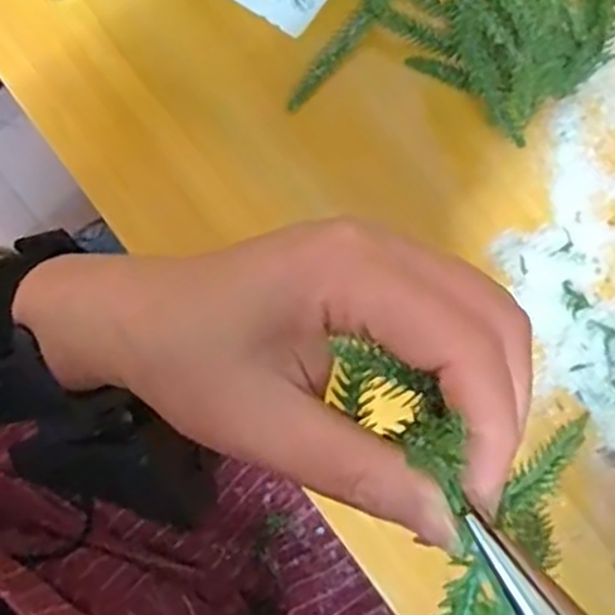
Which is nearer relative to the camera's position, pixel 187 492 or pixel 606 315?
pixel 606 315

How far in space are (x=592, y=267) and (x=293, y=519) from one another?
21.9cm

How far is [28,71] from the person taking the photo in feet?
1.322

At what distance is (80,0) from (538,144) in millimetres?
247

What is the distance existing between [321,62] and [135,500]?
0.248 m

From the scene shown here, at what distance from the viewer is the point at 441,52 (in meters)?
0.397

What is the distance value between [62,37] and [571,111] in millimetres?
263

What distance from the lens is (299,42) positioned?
0.400 meters

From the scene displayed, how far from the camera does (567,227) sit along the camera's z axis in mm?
383

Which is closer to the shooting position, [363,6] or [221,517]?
[363,6]

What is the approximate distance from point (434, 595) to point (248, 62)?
0.291 metres

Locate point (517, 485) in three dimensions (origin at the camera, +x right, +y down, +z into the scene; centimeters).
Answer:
(5.0, 4.2, 19.1)

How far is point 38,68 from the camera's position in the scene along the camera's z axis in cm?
40.2

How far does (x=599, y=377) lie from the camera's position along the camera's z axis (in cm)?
37.0

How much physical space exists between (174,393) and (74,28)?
0.267 meters

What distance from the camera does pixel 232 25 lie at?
40.1 cm

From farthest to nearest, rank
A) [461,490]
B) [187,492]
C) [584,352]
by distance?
[187,492] > [584,352] > [461,490]

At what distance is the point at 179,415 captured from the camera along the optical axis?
21.1cm

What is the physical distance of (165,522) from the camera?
436mm

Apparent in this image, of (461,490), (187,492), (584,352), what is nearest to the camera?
(461,490)

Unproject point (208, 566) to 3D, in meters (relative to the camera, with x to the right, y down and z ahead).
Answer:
(-0.053, 0.140, 0.440)

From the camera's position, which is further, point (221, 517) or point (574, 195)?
point (221, 517)

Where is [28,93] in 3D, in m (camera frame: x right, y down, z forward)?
(-0.143, -0.110, 0.402)
